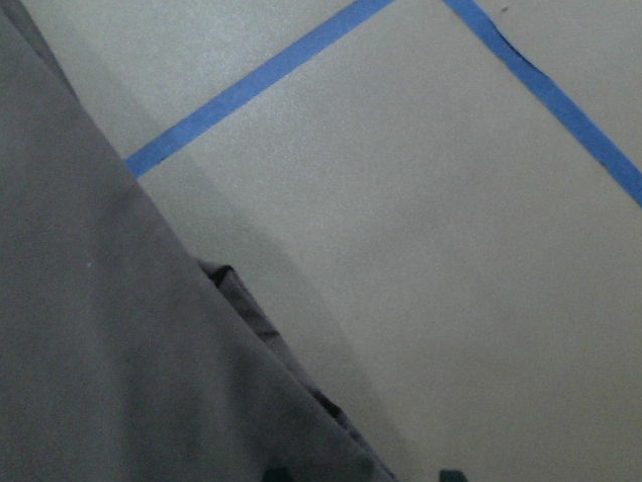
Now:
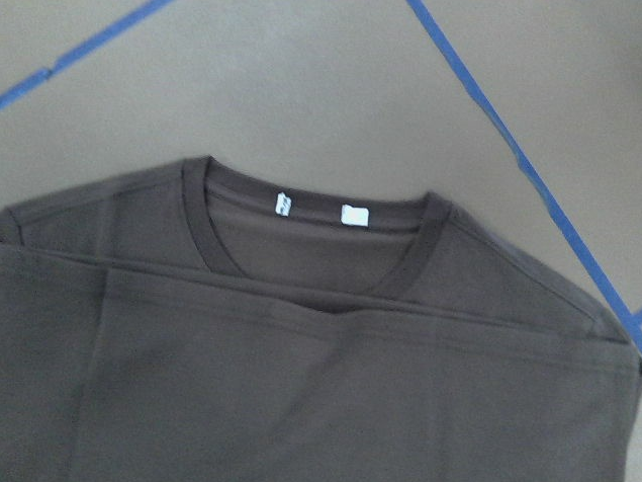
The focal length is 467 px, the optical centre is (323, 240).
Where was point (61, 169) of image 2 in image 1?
out of view
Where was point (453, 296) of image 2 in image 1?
out of view
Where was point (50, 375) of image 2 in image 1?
out of view
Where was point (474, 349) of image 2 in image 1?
out of view
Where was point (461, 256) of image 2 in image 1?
out of view
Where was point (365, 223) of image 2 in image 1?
out of view
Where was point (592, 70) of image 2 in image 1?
out of view
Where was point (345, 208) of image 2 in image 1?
out of view
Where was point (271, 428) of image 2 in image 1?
out of view
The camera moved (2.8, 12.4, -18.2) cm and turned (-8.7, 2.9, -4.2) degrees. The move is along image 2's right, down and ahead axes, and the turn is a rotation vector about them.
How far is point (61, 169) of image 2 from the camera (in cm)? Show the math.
Same point in image 1: out of view, so can't triangulate
Depth by eye ≈ 35.0 cm
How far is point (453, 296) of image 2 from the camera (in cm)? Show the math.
Same point in image 1: out of view, so can't triangulate
Depth by eye ≈ 34.7 cm
